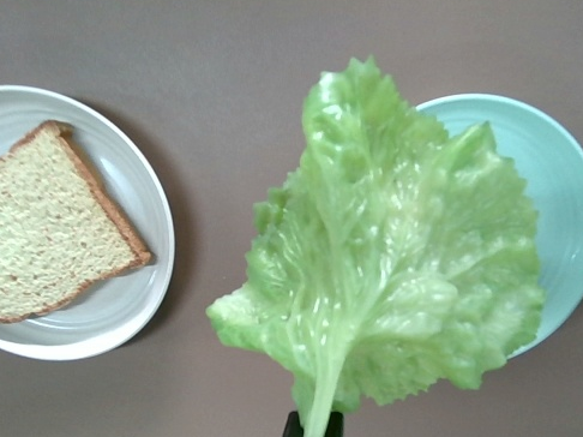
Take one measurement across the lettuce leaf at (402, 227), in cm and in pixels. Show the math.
Actual size ~ 11.5 cm
Endpoints: (224, 344), (510, 158)
Size in the image = sqrt((510 - 224)**2 + (344 - 158)**2) = 341 px
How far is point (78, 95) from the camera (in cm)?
33.1
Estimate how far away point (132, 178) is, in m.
0.334
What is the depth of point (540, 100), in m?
0.333
